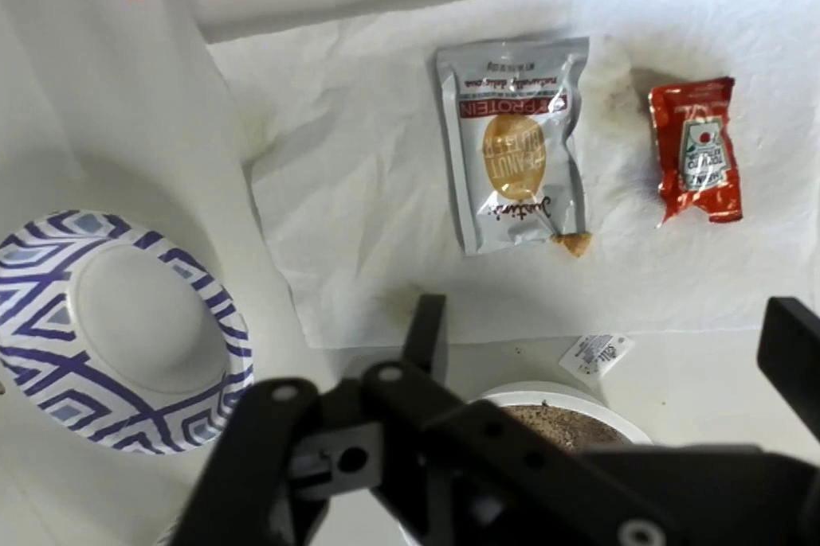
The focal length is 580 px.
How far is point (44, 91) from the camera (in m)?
0.305
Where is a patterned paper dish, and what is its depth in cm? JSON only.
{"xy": [118, 332], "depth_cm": 36.0}
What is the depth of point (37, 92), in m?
0.306
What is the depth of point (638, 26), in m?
0.259
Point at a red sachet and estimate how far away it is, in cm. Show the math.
Pixel: (699, 173)
Opposite edges: (690, 82), (698, 207)
Size in the image = √((698 - 690)² + (207 - 82)²) = 125 px
True size ≈ 5.7 cm
Distance = focal length · true size / size in the image = 580 · 5.7 / 125 = 26.4 cm
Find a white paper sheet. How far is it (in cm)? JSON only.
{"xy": [331, 81], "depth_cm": 28.5}
